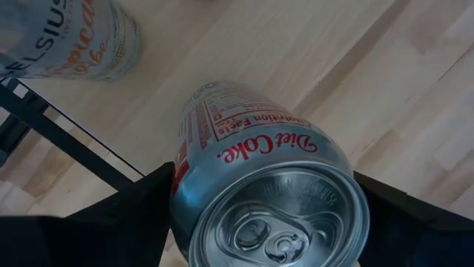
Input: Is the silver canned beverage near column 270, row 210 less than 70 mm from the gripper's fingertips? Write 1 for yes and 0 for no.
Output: 1
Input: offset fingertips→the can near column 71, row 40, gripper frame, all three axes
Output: 72 mm to the left, 59 mm up, 2 mm back
